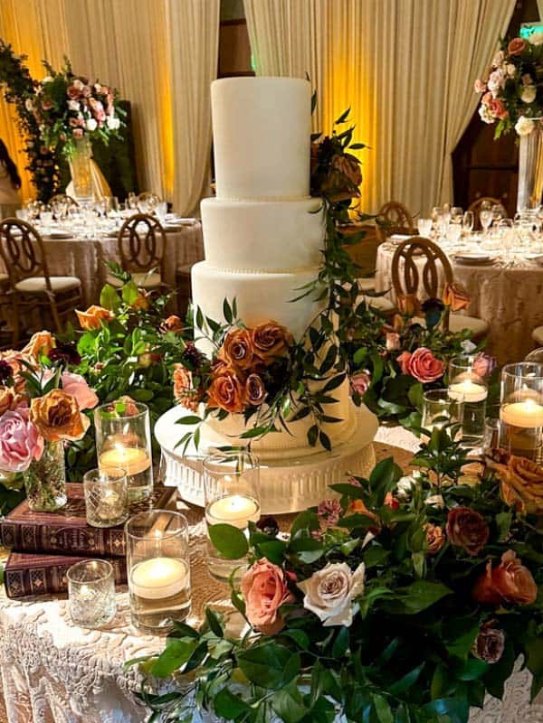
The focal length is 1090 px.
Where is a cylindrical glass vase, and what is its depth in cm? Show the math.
Pixel: (157, 569)
Edge pixels: (157, 510), (158, 633)
Apparent size = sqrt((158 - 157)**2 + (633 - 510)**2) = 123 px
Real size ~ 15.8 cm
Depth = focal length * real size / apparent size = 1090 * 15.8 / 123 = 140.0 cm
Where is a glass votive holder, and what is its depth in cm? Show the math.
Pixel: (230, 502)
Edge pixels: (223, 579), (234, 450)
Apparent size = sqrt((234 - 223)**2 + (579 - 450)**2) = 129 px
Real size ~ 18.1 cm
Depth = focal length * real size / apparent size = 1090 * 18.1 / 129 = 152.9 cm
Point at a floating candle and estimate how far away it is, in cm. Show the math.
Pixel: (159, 577)
Edge pixels: (129, 585), (189, 572)
Apparent size = sqrt((189 - 129)**2 + (585 - 572)**2) = 61 px
Real size ~ 7.8 cm
Depth = focal length * real size / apparent size = 1090 * 7.8 / 61 = 139.4 cm
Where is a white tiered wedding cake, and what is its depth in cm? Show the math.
Pixel: (268, 280)
Edge pixels: (253, 78), (282, 508)
Apparent size = sqrt((282 - 253)**2 + (508 - 78)**2) = 431 px
Real size ~ 64.3 cm
Depth = focal length * real size / apparent size = 1090 * 64.3 / 431 = 162.6 cm
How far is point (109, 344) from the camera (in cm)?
185.2
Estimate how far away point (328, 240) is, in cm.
166.0
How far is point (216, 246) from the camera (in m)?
1.652
